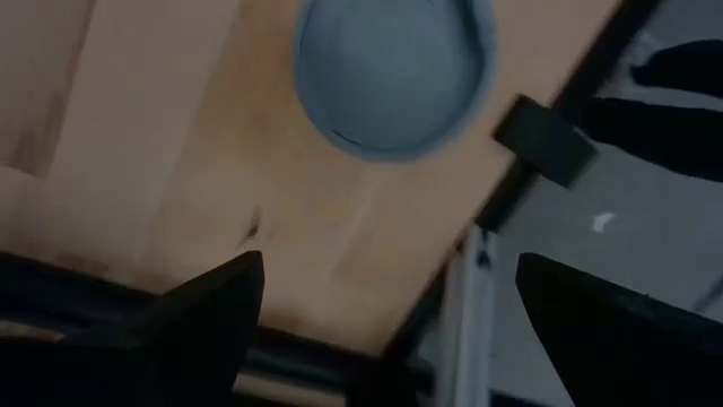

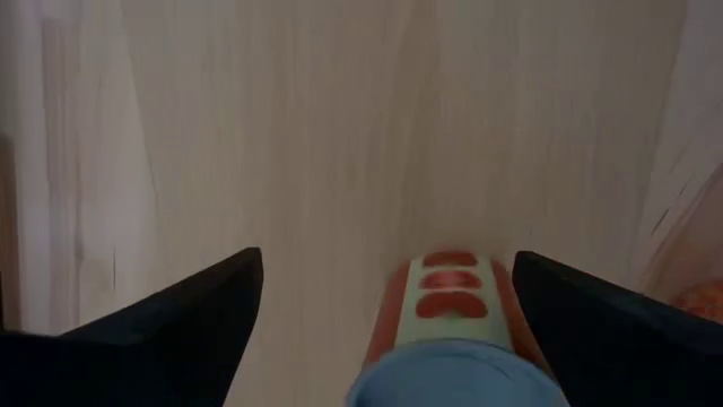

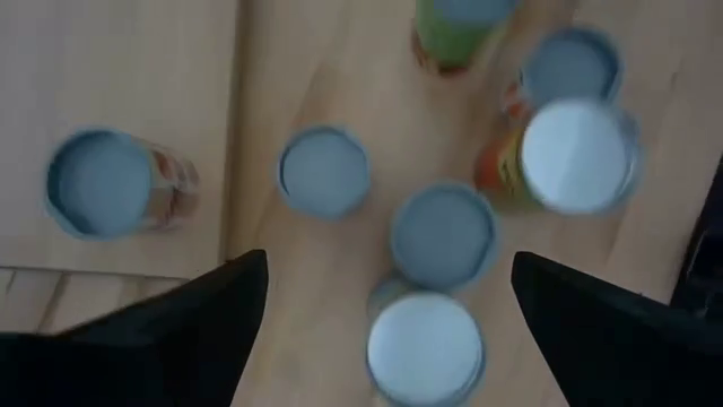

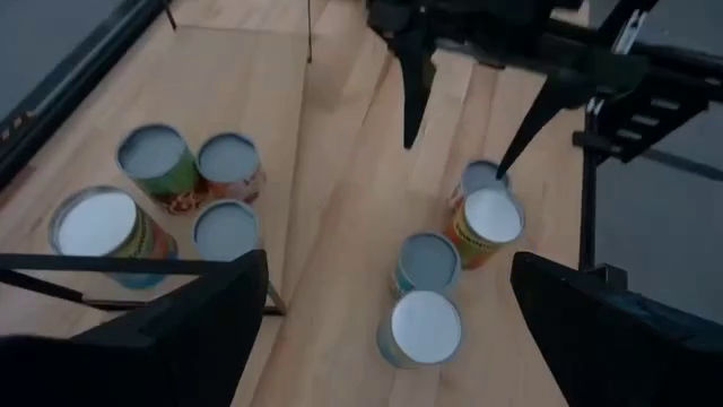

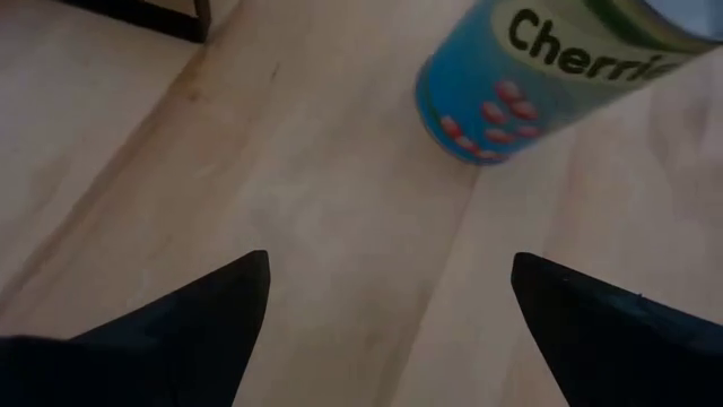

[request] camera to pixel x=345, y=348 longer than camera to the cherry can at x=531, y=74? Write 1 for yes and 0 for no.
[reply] 1
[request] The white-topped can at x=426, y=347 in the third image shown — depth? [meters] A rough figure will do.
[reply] 0.21 m.
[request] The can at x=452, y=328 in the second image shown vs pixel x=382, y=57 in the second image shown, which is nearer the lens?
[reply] The can at x=452, y=328 in the second image shown.
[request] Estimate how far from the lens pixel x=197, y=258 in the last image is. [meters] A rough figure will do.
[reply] 0.14 m.
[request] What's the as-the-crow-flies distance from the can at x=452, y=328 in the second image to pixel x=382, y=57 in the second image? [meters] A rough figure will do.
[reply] 0.09 m.
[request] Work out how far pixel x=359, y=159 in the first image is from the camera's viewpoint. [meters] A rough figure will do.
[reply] 0.18 m.
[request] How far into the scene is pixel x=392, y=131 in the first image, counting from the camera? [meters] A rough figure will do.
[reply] 0.17 m.
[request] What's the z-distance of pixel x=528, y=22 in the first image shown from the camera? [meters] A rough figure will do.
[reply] 0.16 m.
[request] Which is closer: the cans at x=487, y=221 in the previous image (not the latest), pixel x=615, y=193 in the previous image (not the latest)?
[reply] The cans at x=487, y=221 in the previous image (not the latest).
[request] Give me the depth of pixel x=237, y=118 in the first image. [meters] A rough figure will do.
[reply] 0.16 m.
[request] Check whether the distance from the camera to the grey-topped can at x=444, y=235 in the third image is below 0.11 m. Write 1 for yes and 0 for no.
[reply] 0
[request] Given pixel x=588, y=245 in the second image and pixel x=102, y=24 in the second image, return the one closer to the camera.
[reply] Pixel x=588, y=245 in the second image.
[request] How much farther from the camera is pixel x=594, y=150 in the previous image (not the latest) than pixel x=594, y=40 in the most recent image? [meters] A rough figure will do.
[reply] 0.46 m.
